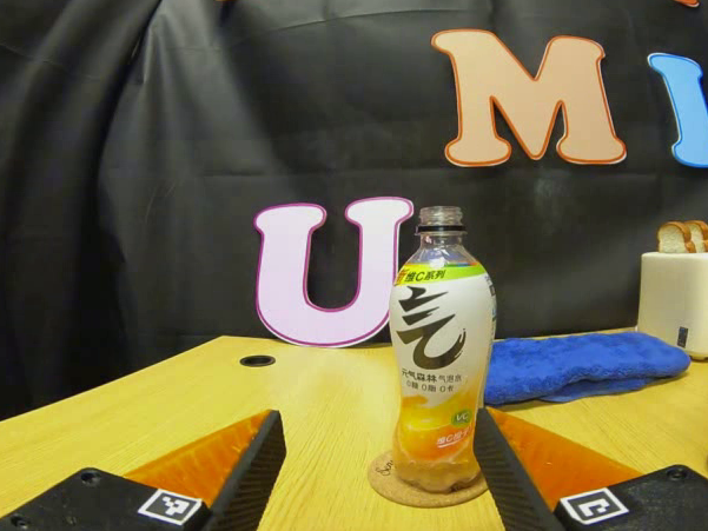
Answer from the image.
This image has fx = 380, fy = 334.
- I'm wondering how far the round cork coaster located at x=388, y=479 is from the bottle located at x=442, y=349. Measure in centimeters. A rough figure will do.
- ~14 centimeters
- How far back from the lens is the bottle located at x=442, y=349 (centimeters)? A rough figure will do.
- ~19 centimeters
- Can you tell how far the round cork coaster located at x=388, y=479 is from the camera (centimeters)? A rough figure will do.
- ~23 centimeters
